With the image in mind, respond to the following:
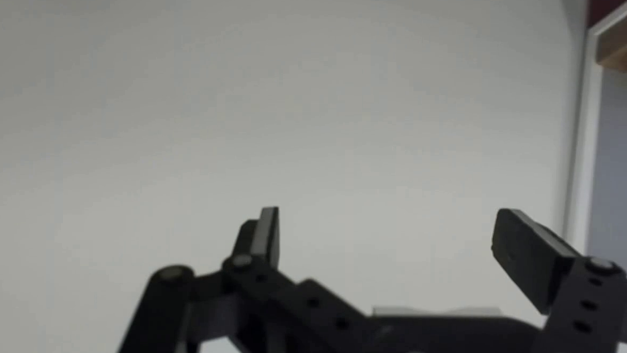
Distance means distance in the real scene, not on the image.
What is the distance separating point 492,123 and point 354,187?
1.107 feet

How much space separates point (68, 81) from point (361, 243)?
71.9 cm

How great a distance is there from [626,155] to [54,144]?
3.981 feet

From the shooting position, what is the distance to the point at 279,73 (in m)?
0.856

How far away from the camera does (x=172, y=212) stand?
816 millimetres

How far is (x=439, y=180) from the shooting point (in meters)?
0.839

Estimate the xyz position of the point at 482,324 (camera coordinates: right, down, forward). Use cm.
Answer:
(4.1, 3.6, 9.5)

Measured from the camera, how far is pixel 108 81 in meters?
0.852

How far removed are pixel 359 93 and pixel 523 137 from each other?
371 mm

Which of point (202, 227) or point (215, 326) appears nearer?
point (215, 326)

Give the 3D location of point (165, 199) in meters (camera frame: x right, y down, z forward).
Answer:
(-0.309, 0.048, 0.819)

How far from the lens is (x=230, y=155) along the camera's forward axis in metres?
0.829

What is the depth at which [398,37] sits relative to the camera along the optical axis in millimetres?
877

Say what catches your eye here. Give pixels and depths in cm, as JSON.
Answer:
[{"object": "grey panel", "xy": [626, 187], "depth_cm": 82.5}]

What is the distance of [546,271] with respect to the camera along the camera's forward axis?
12.8 cm

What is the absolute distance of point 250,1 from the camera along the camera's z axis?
883 millimetres

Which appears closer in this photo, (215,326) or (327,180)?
(215,326)
